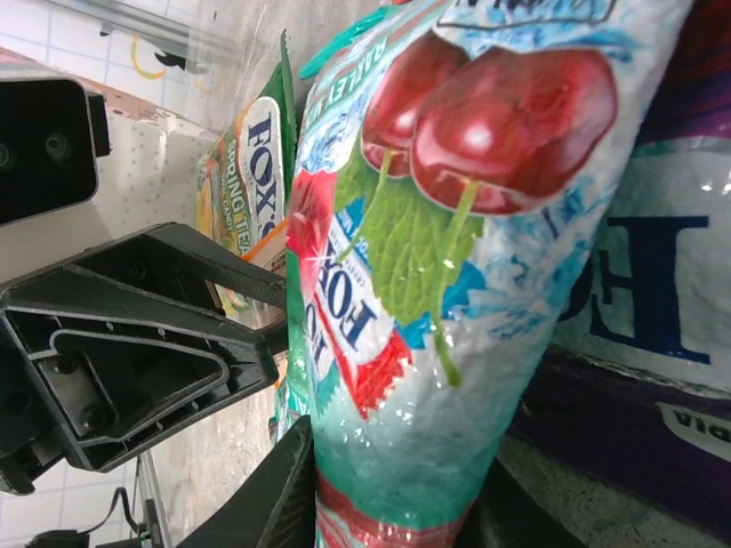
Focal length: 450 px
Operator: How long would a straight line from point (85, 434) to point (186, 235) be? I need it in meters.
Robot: 0.076 m
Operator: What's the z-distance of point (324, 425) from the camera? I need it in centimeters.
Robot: 7.8 cm
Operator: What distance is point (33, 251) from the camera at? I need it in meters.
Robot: 0.155 m
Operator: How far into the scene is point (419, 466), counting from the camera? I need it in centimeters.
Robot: 6.4 cm
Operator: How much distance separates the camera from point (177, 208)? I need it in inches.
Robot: 14.5 in
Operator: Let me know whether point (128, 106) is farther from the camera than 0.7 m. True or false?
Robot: False
